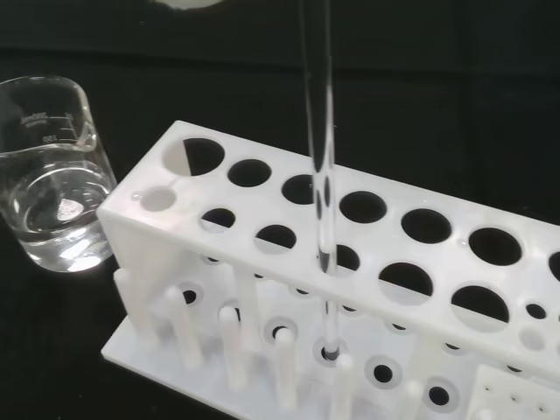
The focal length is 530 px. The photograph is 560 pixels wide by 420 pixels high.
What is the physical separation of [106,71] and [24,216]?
0.212m

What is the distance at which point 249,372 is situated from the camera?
0.271 metres

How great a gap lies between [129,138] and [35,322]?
0.158 meters

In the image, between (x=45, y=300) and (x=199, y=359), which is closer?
(x=199, y=359)

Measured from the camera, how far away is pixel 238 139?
273 millimetres

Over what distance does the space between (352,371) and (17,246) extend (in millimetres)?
234

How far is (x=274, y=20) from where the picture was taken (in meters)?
0.516

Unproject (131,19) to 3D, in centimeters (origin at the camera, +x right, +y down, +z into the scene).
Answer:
(-14.6, -18.6, 52.3)

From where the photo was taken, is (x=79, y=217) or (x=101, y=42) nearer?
(x=79, y=217)

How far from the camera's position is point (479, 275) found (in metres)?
0.212

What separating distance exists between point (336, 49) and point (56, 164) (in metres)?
0.290

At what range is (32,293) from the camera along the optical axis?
0.317 metres

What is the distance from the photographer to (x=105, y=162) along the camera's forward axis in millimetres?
302

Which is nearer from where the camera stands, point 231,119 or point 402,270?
point 402,270

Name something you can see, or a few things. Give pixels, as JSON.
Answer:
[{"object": "glass rod", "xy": [321, 167]}]

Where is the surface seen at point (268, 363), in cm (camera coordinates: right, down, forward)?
(-0.7, 7.9, 27.7)

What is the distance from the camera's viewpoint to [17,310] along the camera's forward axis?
0.310 meters

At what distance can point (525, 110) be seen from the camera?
417 millimetres
